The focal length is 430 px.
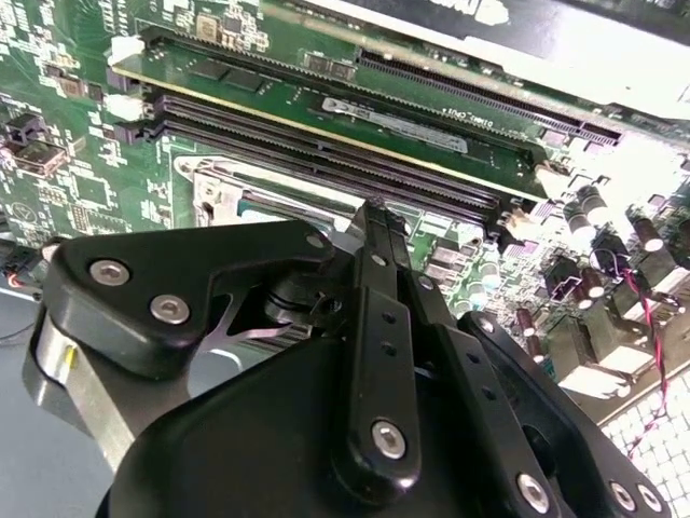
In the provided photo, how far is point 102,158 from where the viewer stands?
18.3cm

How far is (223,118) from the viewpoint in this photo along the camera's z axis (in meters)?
0.157

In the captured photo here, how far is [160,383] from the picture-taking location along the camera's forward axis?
0.071 metres

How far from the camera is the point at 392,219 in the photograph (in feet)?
0.507

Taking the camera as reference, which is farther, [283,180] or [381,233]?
[283,180]

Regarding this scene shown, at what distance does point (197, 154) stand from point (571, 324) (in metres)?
0.184

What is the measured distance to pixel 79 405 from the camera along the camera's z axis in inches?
2.86

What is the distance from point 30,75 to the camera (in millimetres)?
162

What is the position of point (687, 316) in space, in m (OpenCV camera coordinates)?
(0.134, 0.023, 0.165)

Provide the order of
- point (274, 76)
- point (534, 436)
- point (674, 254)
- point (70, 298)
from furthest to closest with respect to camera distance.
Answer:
point (674, 254)
point (274, 76)
point (534, 436)
point (70, 298)

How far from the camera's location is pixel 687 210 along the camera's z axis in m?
0.157

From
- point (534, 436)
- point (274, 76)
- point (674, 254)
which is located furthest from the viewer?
point (674, 254)

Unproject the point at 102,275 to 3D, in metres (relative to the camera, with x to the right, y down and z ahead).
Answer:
(-0.040, 0.003, 0.070)

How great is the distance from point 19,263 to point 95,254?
19.6cm

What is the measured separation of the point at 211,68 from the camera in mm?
133

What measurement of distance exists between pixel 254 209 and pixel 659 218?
15.9 centimetres

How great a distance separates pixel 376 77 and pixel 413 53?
77mm

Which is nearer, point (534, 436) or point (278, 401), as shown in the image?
point (278, 401)

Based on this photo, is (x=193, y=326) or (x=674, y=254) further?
(x=674, y=254)

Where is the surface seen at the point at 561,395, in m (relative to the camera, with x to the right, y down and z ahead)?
(0.051, 0.032, 0.099)

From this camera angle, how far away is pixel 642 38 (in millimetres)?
66

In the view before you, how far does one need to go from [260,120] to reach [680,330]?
0.596 feet

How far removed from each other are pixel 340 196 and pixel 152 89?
0.078 meters
